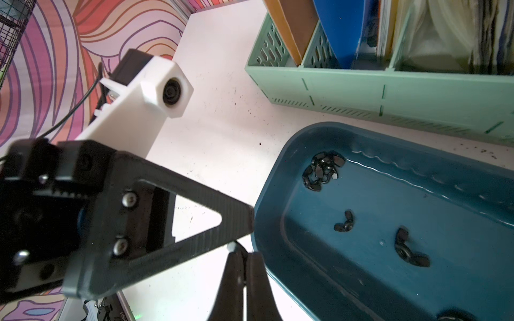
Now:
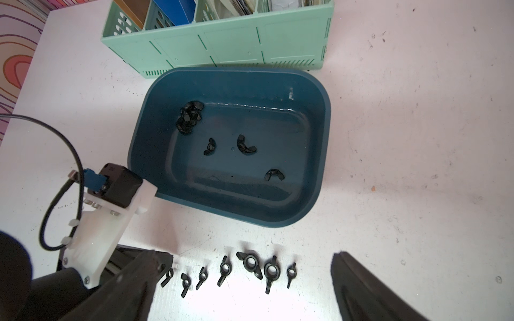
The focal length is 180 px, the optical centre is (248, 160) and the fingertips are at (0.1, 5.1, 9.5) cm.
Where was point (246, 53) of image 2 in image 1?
[459, 116]
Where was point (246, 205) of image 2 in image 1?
out of view
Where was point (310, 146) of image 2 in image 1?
out of view
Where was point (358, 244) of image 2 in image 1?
out of view
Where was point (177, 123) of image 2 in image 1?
[304, 173]
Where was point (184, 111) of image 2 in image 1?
[317, 162]
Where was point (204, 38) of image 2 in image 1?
[391, 89]
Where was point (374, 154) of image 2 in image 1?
out of view
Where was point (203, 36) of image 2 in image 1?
[393, 87]
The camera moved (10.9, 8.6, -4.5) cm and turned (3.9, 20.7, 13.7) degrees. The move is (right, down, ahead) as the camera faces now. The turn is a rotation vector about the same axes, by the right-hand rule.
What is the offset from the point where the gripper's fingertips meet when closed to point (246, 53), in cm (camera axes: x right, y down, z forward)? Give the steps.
Same point in image 1: (459, 116)
Lens distortion: small
Without the rotation = (459, 116) rotated by (-3.9, -20.7, -13.7) degrees = (336, 109)
Shift in x = 336 - 246 = 90 px
Pixels from centre = 336 - 248 = 88 px
Depth = (focal length * move right - pixels from centre * move ahead) / shift = (180 * 10.9 - 88 * (-4.5)) / 90 = (1962 - (-396)) / 90 = 2358 / 90 = 26.2 cm
Right of the camera ~ -0.3 cm
Down from the camera ~ -14.6 cm
Offset = (right, down, depth) - fingertips = (-0.3, -14.6, 26.2) - (0.1, 5.1, 9.5) = (-0.4, -19.7, 16.7) cm
Between the fingers? no
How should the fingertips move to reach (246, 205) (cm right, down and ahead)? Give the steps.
Same point in image 1: out of view, so can't triangulate
Estimated depth ~ 24.7 cm
Right of the camera ~ -0.3 cm
Down from the camera ~ 5.8 cm
Offset = (right, down, depth) - fingertips = (-0.3, 5.8, 24.7) - (0.1, 5.1, 9.5) = (-0.4, 0.7, 15.2) cm
Between the fingers? no
